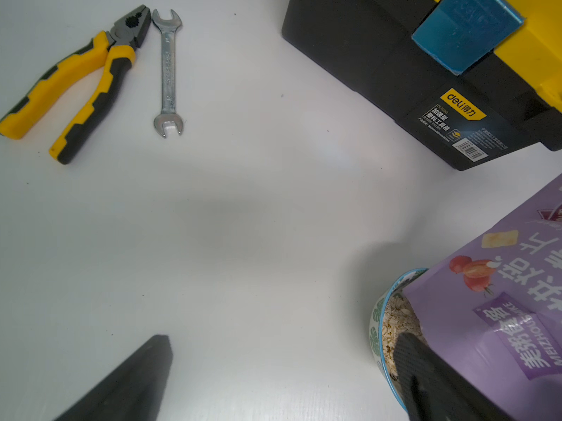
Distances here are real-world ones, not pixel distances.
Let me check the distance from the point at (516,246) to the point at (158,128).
Approximately 12.9 in.

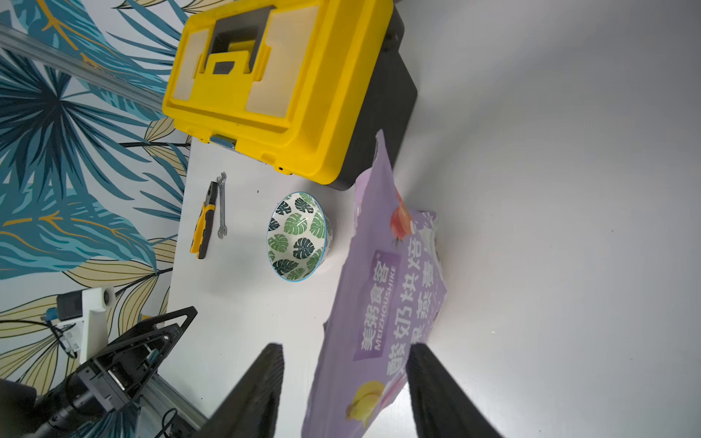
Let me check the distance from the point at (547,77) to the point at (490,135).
Approximately 2.9 in.

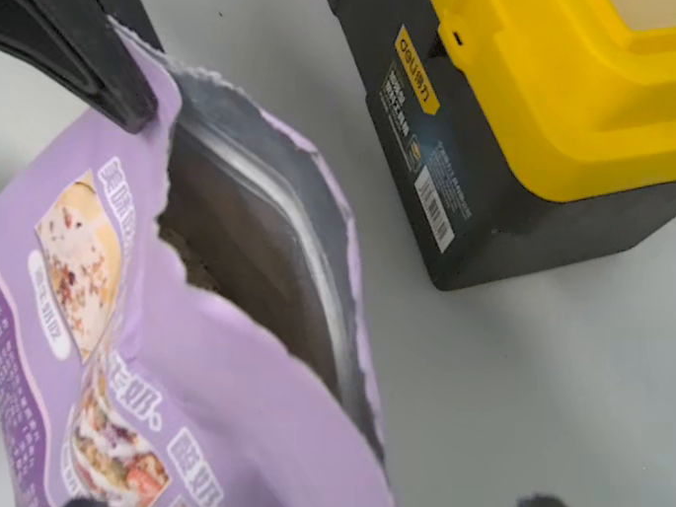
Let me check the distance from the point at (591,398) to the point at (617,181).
Approximately 6.3 in.

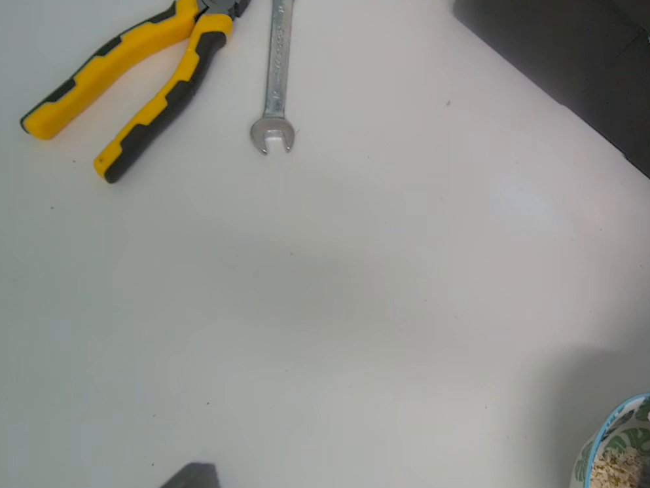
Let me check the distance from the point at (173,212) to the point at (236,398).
Approximately 4.1 in.

